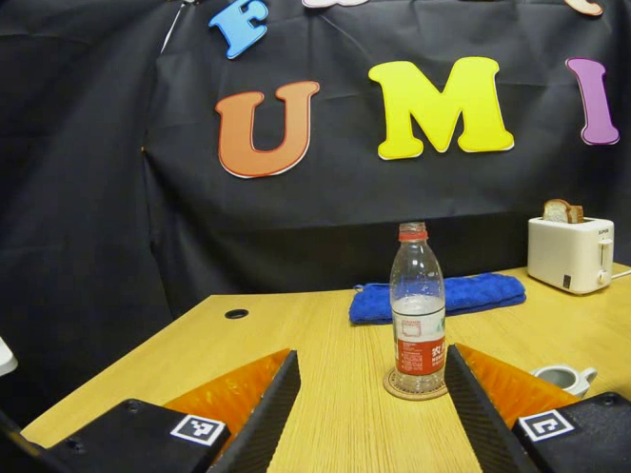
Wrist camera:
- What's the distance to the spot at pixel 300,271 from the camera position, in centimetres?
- 74.0 centimetres
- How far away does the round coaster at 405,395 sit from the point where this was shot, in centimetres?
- 27.7 centimetres
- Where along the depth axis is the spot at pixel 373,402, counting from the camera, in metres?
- 0.280 metres
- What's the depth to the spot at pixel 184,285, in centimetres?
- 81.1 centimetres
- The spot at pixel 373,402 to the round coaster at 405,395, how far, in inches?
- 1.4 inches
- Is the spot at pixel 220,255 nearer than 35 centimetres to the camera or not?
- No
